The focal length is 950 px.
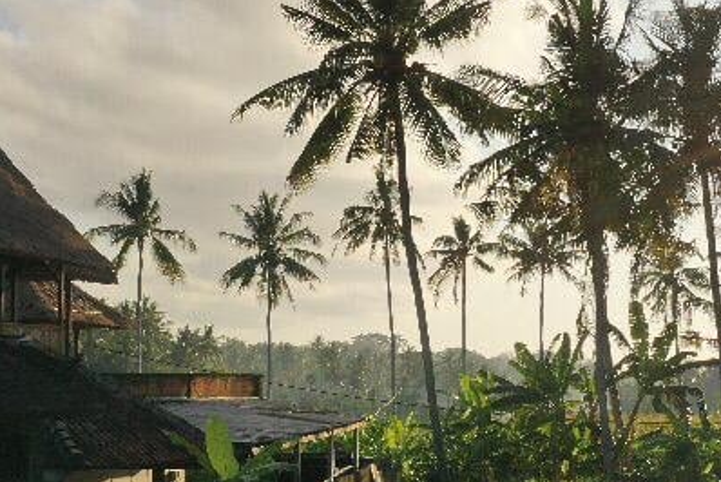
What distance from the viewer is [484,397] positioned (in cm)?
2672

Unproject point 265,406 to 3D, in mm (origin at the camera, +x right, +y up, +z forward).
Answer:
(-2646, -4662, 26912)

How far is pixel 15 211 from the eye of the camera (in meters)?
19.2

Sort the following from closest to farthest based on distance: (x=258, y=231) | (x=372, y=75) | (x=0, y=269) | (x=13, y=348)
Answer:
(x=13, y=348) → (x=0, y=269) → (x=372, y=75) → (x=258, y=231)

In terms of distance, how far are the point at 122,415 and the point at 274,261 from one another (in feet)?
129

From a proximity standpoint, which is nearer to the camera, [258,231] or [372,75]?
[372,75]

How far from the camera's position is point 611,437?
24.8 m

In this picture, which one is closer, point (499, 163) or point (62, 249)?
point (62, 249)

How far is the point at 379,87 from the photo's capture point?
2277 cm

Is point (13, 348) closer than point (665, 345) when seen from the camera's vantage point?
Yes

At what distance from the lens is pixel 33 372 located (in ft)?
41.8

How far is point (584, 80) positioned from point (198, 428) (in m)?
12.3

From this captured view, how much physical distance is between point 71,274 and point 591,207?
1224 centimetres

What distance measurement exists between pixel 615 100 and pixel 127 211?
33.7 meters

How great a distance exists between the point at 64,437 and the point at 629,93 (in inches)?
625

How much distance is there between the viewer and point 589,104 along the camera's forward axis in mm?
23086

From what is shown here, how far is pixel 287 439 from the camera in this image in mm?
18390

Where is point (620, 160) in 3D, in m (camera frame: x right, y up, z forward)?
(6.40, 1.98, 23.24)

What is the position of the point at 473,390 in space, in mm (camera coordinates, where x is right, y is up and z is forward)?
(3165, -4155, 26363)

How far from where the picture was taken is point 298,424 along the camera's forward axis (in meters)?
21.6

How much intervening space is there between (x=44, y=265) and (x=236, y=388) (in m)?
9.79

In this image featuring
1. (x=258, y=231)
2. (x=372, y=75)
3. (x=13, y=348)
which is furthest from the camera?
(x=258, y=231)

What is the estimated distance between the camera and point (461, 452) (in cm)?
2584
